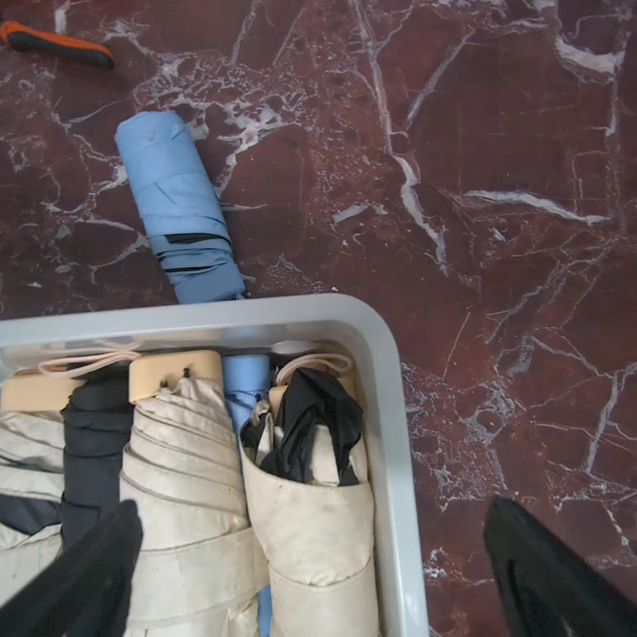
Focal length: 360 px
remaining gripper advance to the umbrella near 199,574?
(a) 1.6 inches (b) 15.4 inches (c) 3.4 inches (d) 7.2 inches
(a) 1.6 inches
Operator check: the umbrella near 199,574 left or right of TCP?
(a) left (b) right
(a) left
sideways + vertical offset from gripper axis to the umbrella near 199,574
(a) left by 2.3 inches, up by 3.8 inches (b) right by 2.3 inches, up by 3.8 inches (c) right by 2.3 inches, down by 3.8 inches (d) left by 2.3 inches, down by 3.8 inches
(d) left by 2.3 inches, down by 3.8 inches
